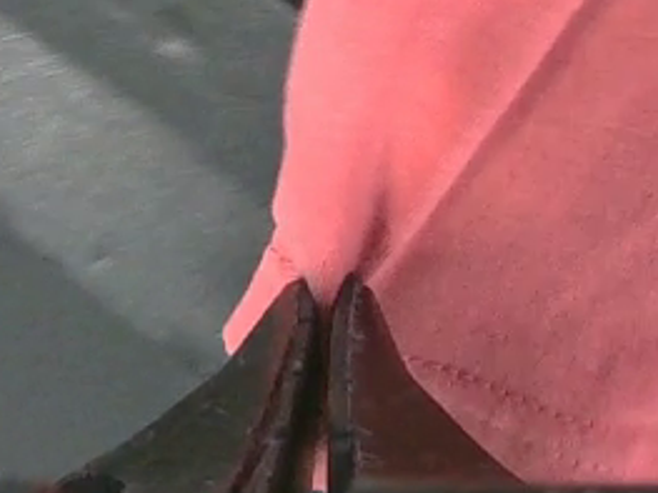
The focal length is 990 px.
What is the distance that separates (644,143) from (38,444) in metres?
0.13

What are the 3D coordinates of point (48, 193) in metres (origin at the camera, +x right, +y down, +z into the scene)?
(-0.046, -0.009, 0.163)

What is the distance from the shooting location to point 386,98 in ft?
0.44

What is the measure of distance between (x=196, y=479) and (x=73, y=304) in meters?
0.10

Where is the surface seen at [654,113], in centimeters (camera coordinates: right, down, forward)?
(4.4, -1.8, 13.1)

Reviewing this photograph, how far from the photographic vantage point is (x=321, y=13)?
0.13m

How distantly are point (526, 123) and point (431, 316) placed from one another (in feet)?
0.11

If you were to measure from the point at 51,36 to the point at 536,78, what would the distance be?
73 mm

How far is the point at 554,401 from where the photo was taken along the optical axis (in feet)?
0.50

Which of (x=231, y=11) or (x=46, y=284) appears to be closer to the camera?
(x=231, y=11)

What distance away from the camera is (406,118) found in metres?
0.14

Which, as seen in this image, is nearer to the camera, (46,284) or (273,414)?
(273,414)

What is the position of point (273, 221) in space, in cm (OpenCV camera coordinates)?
(-0.8, -0.4, 14.5)

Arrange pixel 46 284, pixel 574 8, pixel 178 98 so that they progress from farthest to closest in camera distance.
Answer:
1. pixel 46 284
2. pixel 178 98
3. pixel 574 8

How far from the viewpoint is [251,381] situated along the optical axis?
104 millimetres

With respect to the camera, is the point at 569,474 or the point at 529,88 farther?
the point at 569,474

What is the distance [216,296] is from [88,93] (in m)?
0.04

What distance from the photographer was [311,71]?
0.13m

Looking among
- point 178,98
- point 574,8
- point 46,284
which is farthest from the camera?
point 46,284

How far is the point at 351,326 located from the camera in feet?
0.40

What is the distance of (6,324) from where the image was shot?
0.18 m

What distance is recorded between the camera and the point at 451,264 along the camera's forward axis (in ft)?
0.48

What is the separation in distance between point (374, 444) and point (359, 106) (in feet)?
0.20
